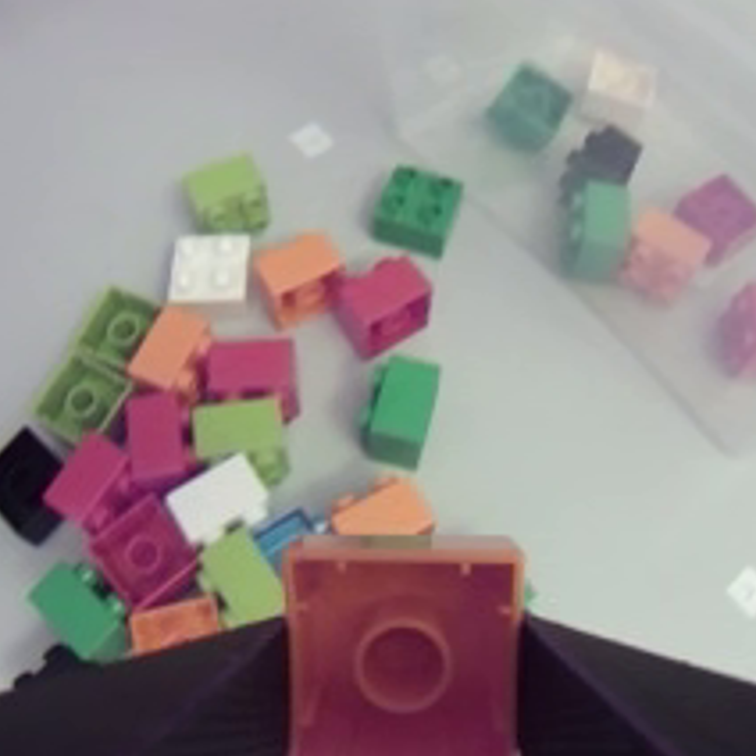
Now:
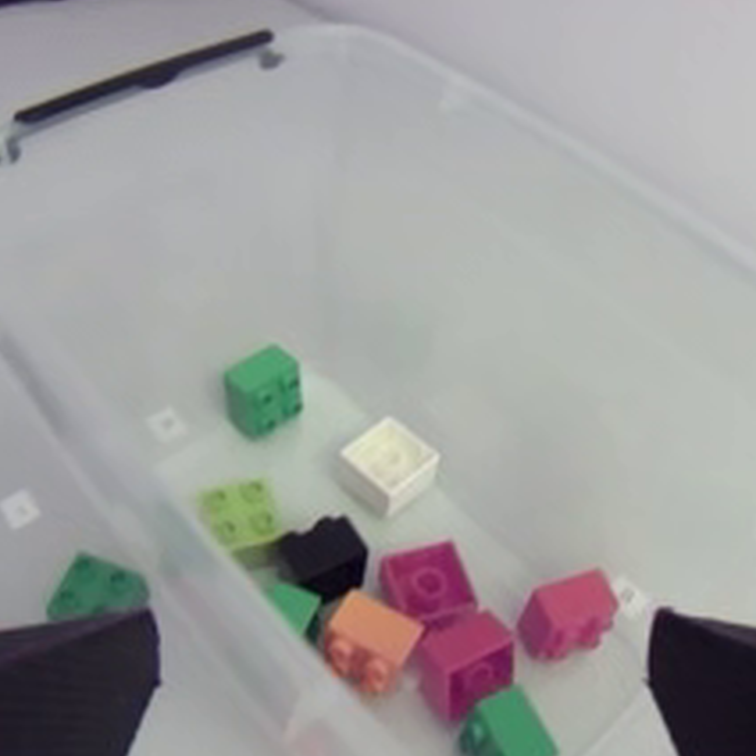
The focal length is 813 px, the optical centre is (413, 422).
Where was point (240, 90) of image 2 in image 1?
out of view
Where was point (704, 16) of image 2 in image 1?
out of view
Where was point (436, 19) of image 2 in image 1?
out of view
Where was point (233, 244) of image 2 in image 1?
out of view
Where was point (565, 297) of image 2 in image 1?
out of view
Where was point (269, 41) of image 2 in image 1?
out of view
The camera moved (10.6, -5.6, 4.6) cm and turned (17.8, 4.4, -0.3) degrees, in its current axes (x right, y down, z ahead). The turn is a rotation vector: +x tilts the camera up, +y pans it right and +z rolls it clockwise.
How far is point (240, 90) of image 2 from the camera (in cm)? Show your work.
In image 1: out of view, so can't triangulate
Estimated depth ≈ 28.5 cm
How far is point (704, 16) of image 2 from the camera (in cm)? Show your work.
In image 1: out of view, so can't triangulate
Estimated depth ≈ 46.4 cm
